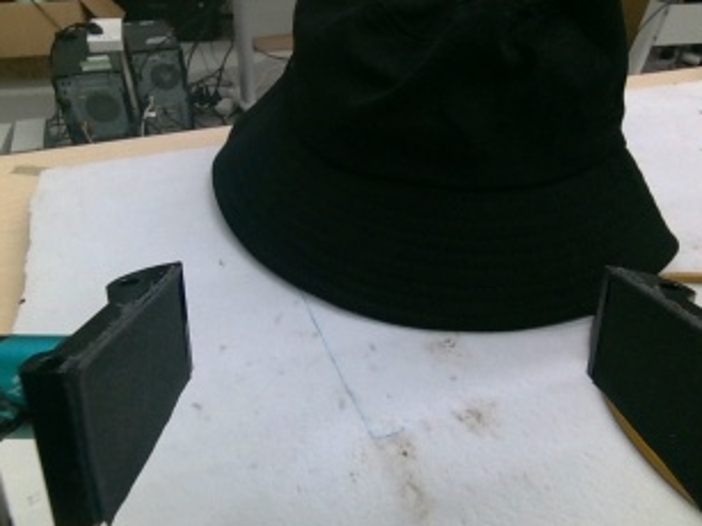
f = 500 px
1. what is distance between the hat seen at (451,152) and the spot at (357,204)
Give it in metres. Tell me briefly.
About 0.05 m.
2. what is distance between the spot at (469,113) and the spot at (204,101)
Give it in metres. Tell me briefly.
About 1.78 m.
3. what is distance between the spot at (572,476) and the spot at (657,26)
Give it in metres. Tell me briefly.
About 2.36 m.
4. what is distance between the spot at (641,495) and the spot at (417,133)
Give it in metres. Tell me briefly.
About 0.17 m.
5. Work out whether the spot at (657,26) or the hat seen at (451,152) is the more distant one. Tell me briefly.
Farther: the spot at (657,26)
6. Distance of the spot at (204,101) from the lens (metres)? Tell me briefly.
1.82 m.
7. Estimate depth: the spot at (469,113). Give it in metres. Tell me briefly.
Around 0.23 m.
